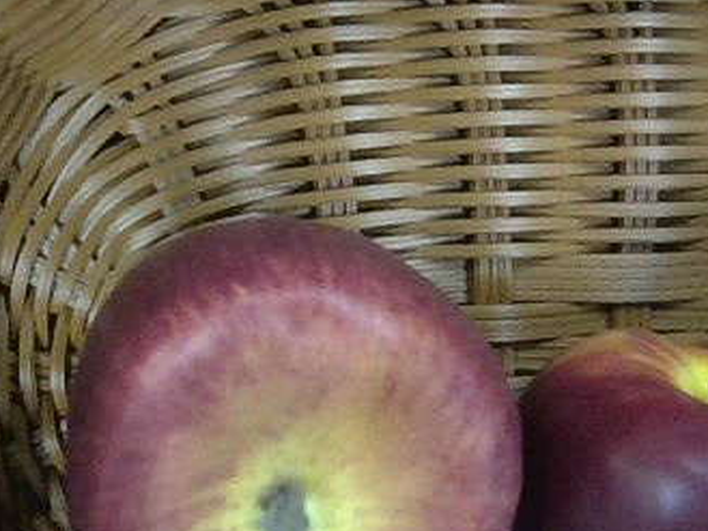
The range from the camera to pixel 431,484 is 0.157 metres.
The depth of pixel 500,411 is 0.163 metres.
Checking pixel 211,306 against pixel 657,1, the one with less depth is pixel 211,306.
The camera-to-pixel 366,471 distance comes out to 0.154 metres.
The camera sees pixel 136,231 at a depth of 0.203 metres.
